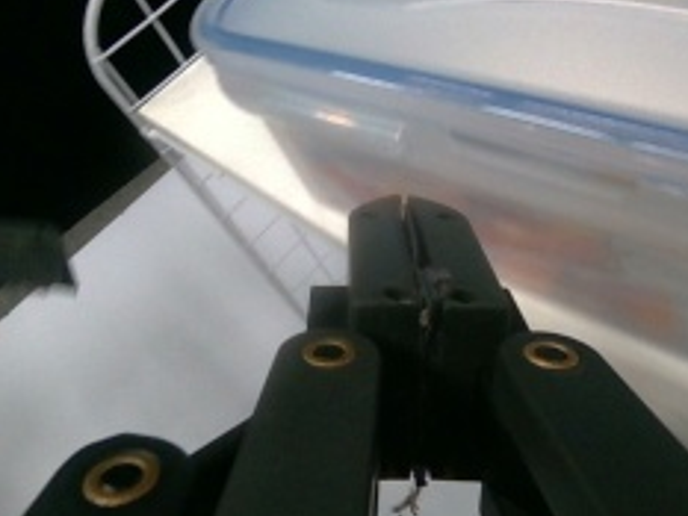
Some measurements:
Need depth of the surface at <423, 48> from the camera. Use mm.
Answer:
About 116 mm.
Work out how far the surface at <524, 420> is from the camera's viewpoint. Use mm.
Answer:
It's roughly 67 mm from the lens.
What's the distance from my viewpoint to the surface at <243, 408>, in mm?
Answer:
I'd estimate 401 mm.
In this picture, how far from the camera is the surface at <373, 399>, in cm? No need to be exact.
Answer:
7 cm from the camera.
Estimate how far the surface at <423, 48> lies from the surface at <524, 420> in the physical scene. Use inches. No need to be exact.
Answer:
Around 3 in.
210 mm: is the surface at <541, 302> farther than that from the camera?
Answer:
no
